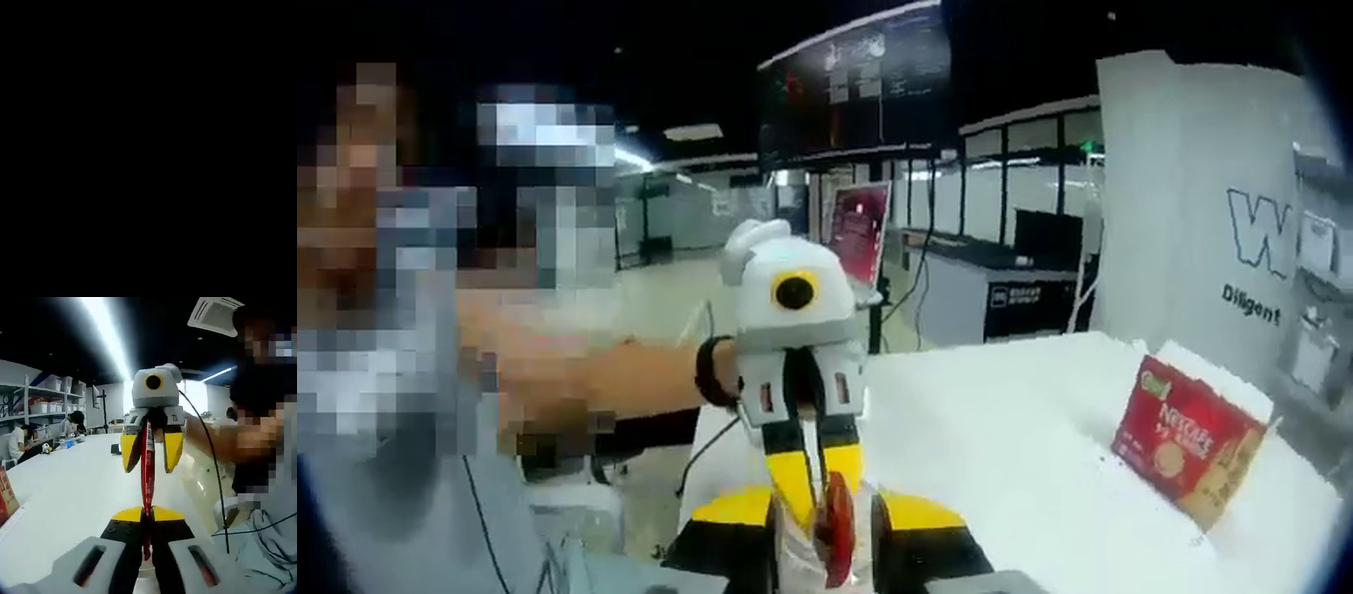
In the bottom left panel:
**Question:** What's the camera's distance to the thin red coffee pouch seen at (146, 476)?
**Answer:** approximately 11.9 cm

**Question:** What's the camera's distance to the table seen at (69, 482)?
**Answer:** approximately 48.9 cm

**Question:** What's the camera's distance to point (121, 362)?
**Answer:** approximately 308.1 cm

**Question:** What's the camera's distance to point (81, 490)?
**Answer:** approximately 43.5 cm

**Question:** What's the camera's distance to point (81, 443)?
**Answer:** approximately 130.3 cm

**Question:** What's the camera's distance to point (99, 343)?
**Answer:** approximately 199.0 cm

